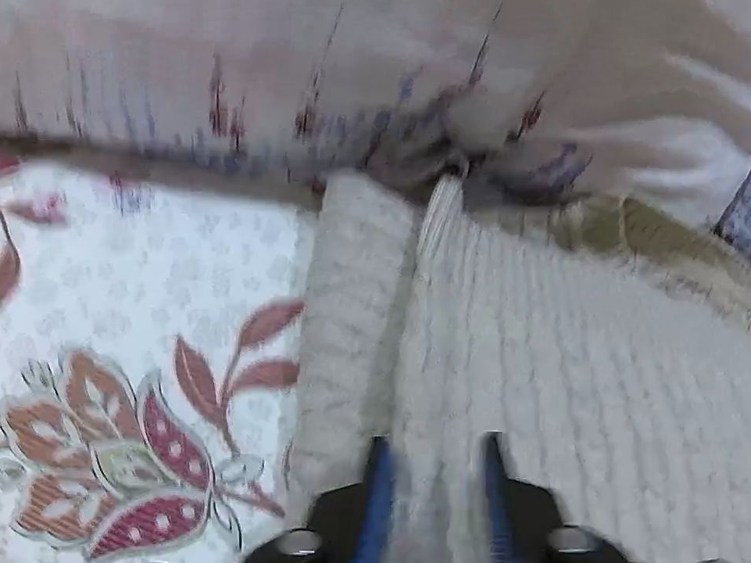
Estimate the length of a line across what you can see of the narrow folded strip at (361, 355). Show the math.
Actual size ≈ 3.4 cm
Endpoints: (299, 346), (395, 361)
Size in the image = √((395 − 299)² + (361 − 346)²) = 97 px
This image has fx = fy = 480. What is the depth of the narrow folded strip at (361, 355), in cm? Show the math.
Distance from the camera = focal length × actual size ÷ size in the image = 480 × 3.4 ÷ 97 = 16.8 cm
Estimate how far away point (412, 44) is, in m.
0.164
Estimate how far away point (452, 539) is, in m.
0.127
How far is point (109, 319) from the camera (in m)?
0.149
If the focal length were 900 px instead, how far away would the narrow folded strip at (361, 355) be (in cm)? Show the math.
Distance from the camera = focal length × actual size ÷ size in the image = 900 × 3.4 ÷ 97 = 31.5 cm
